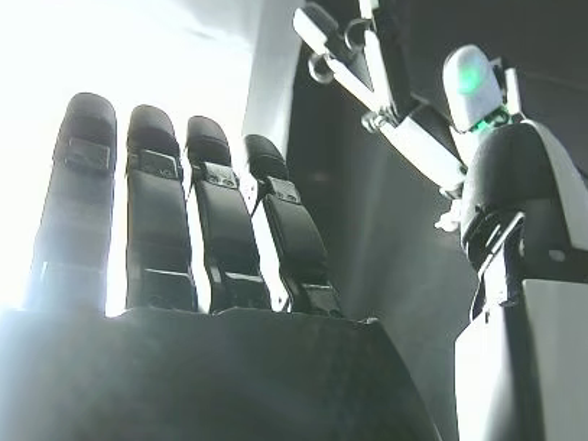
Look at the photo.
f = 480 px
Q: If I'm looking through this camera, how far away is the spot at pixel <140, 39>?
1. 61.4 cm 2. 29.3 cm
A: 1
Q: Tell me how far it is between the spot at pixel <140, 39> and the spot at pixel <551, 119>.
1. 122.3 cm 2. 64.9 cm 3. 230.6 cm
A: 2
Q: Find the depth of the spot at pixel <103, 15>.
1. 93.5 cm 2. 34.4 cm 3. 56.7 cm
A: 3
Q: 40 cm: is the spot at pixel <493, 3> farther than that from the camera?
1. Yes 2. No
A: 1
